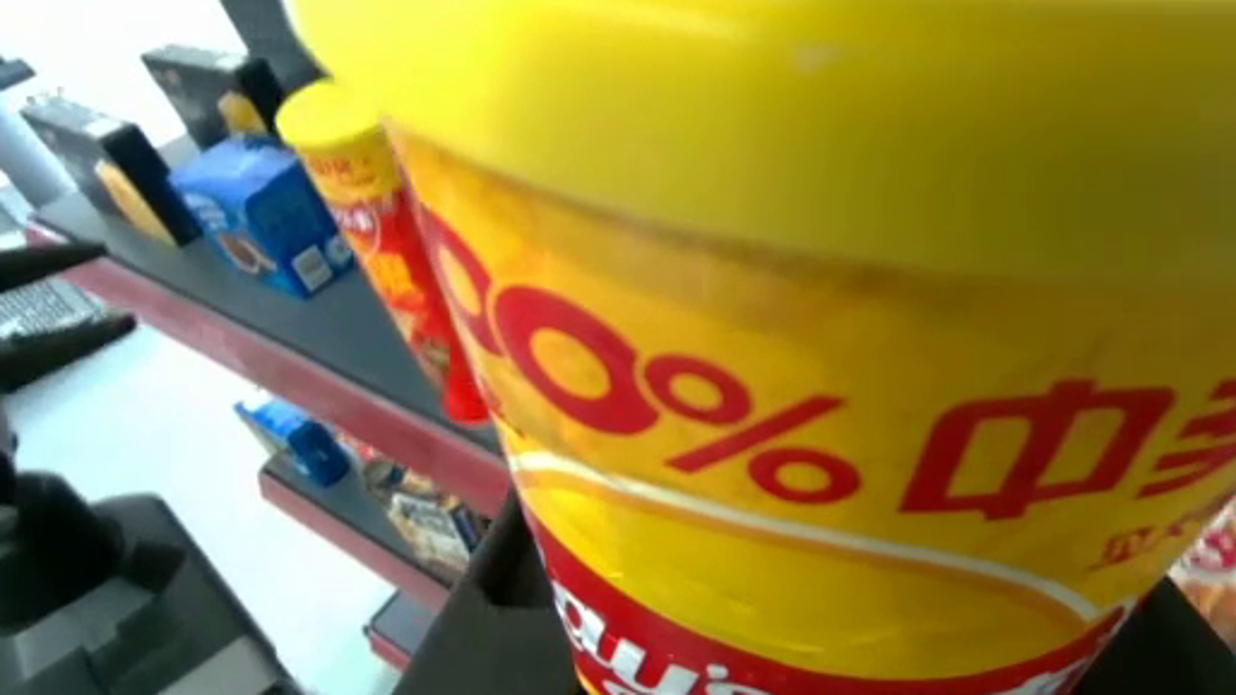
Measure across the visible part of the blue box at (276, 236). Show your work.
True span ~ 14.5 cm
Opposite edges: (217, 145), (313, 292)
Span in the image = sqrt((313 - 217)**2 + (292 - 145)**2) = 176 px
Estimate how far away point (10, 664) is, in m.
0.518
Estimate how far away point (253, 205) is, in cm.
58.6
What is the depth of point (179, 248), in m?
0.724
